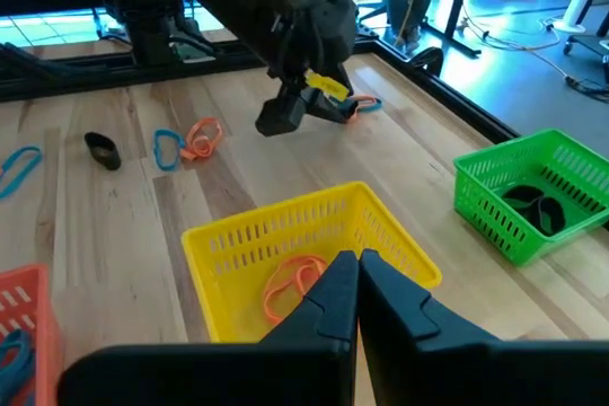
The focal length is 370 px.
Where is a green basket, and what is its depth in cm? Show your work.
Location: (543, 161)
Edges: (469, 222), (599, 155)
Apparent span = √((599 - 469)² + (222 - 155)²) = 146 px
Actual span ≈ 15.1 cm
Distance = focal length × actual span / apparent span = 370 × 15.1 / 146 = 38.3 cm
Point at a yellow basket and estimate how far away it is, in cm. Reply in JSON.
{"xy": [333, 220], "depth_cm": 32.0}
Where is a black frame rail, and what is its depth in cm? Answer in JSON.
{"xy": [72, 74], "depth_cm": 48.4}
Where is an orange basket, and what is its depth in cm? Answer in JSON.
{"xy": [5, 300], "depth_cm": 23.6}
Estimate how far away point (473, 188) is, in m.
0.336
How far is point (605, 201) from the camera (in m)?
0.364
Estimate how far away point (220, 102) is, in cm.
50.2
